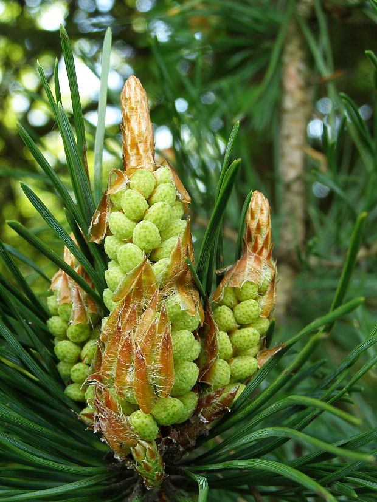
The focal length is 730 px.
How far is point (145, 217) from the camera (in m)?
0.113
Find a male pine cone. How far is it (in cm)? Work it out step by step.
Position in the image: (161, 313)
Edges: (140, 82), (158, 483)
Size in pixels = sqrt((158 - 140)^2 + (483 - 82)^2) = 401 px
Actual size: about 6.3 cm
Distance from the camera = focal length * actual size / size in pixels = 730 * 6.3 / 401 = 11.5 cm
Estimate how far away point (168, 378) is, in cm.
10.8
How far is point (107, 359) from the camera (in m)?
0.113
